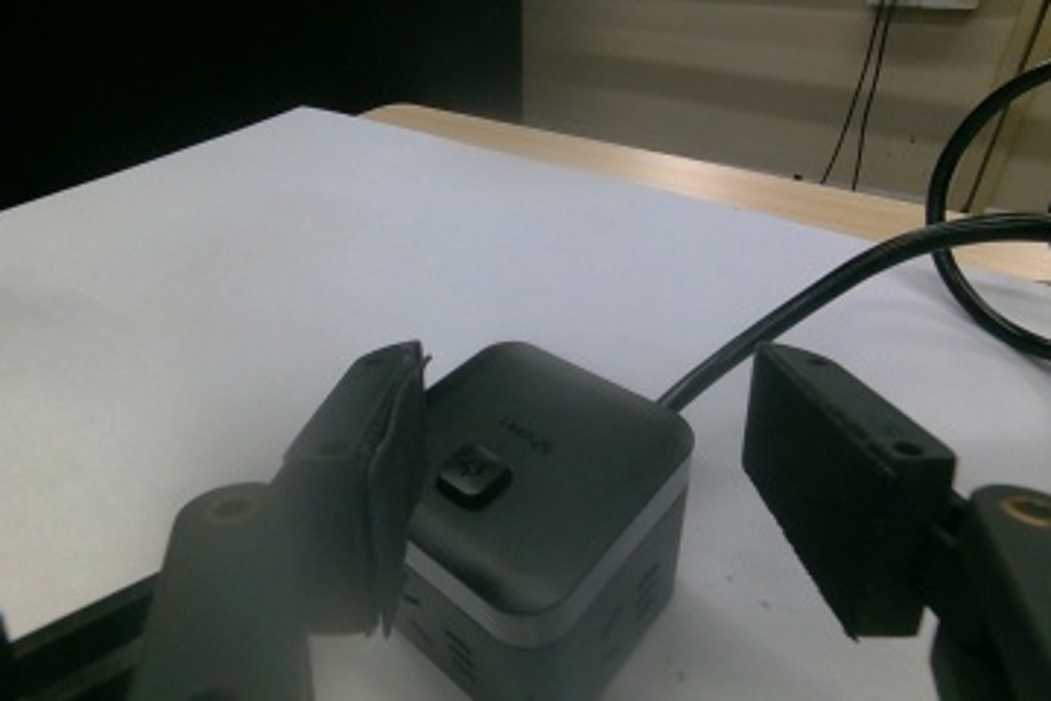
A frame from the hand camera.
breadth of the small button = 0.5 in
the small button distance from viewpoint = 4.9 in
